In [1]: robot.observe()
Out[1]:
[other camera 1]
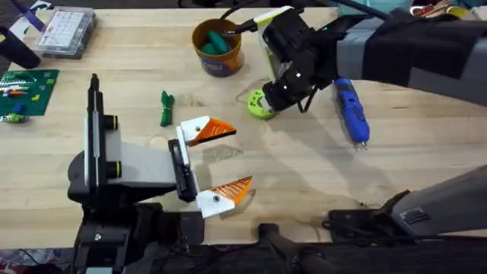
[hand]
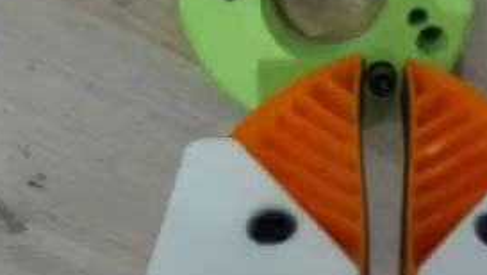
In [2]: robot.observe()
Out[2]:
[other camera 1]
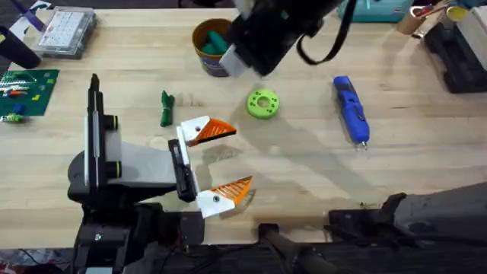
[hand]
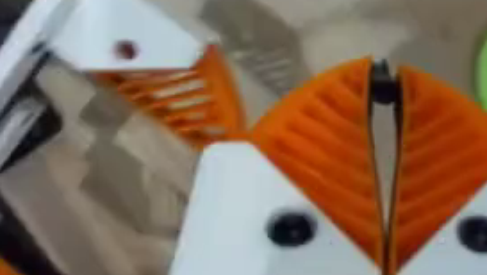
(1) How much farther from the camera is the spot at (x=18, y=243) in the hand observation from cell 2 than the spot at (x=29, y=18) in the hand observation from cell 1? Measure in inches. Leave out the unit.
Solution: 4.0
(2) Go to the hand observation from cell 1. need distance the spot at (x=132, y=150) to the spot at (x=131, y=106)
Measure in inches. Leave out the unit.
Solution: 0.7
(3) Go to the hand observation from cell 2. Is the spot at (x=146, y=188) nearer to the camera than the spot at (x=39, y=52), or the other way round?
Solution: spot at (x=39, y=52)
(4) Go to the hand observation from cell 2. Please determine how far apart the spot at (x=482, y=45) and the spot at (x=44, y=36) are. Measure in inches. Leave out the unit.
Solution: 10.6
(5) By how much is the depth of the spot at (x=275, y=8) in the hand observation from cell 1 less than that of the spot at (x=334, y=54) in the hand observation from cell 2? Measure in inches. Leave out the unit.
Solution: 8.6
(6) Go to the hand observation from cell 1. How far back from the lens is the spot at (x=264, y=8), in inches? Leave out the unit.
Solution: 7.9
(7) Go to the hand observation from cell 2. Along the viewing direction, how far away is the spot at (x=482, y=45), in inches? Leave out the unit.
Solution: 16.0
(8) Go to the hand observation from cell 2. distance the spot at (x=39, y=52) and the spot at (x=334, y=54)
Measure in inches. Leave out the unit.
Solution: 8.1
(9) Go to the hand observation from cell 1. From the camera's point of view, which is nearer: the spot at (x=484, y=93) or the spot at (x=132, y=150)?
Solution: spot at (x=484, y=93)
